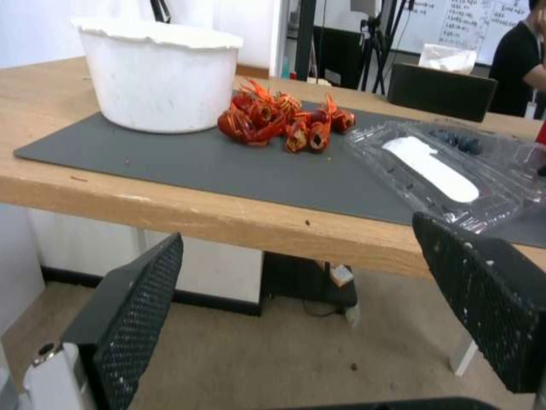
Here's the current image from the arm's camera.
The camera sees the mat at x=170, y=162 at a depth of 30 cm.
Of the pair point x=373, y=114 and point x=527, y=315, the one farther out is point x=373, y=114.
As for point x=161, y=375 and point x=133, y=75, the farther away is point x=161, y=375.
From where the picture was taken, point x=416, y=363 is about 111 cm away.
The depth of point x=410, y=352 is 114 cm.
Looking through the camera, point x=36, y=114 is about 36 cm away.
